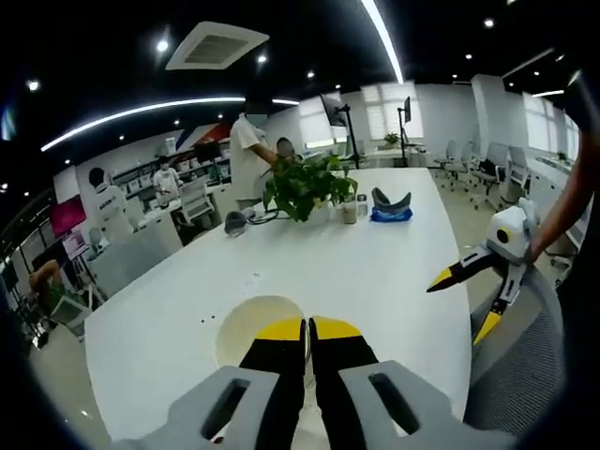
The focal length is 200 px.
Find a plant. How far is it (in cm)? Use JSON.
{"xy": [301, 185], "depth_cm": 71.1}
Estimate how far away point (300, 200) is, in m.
0.755
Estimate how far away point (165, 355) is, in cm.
31.9
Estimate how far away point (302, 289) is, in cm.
51.1
